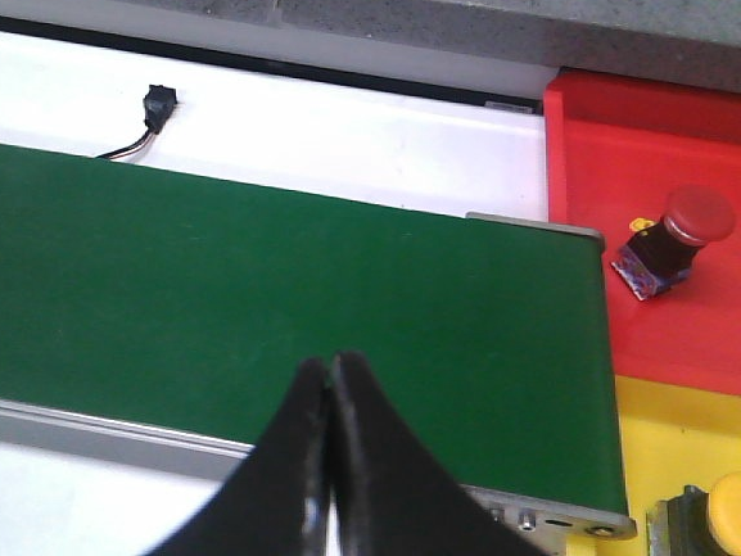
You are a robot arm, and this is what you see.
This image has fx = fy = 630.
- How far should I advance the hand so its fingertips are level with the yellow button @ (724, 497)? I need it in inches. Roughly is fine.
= 5
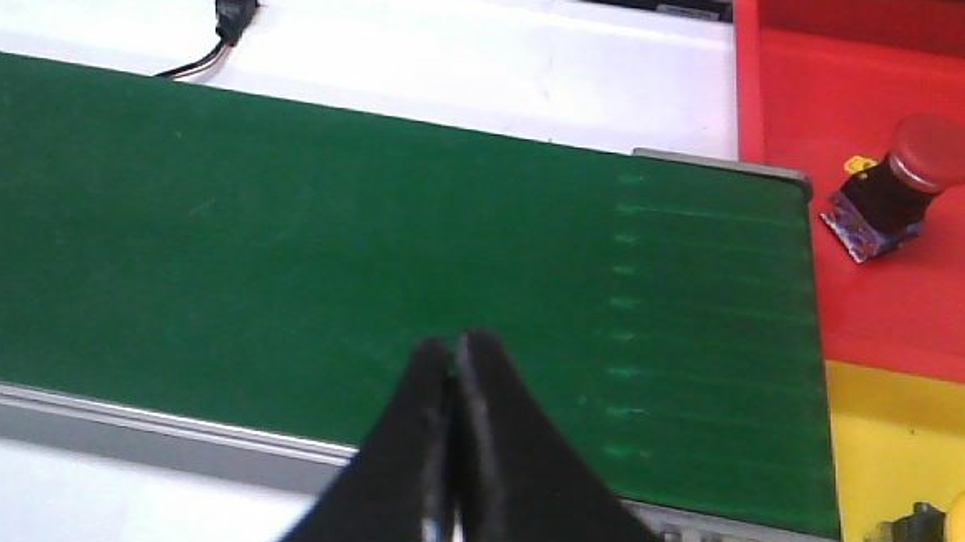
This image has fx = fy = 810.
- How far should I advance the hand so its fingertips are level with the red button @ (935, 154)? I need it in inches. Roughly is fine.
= 10
